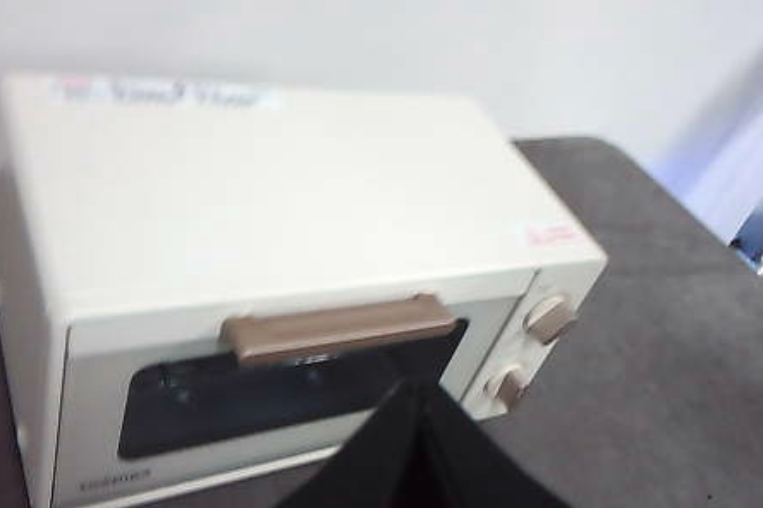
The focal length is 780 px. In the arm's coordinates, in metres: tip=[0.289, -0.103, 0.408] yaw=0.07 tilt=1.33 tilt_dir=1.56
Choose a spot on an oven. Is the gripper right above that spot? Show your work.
Oven: pixel (287, 284)
Spot straight below the gripper: below the picture
Error right in the picture ≈ -0.018 m
Error up in the picture ≈ 0.248 m
Picture right, in the arm's axes = (cos(yaw), sin(yaw)) = (cos(0.07), sin(0.07)) = (0.998, 0.070)
Picture up, in the arm's axes = (-sin(yaw), cos(yaw)) = (-0.070, 0.998)
Move = error right × picture right + error up × picture up = -0.018 × (0.998, 0.070) + 0.248 × (-0.070, 0.998) = (-0.035, 0.246) m
New position = tip + move = (0.289, -0.103) + (-0.035, 0.246) = (0.254, 0.143) m
Length of the move = √((-0.035)² + 0.246²) = 0.248 m
Lined up (within 0.02 m)? 0.248 ≥ 0.02, so no
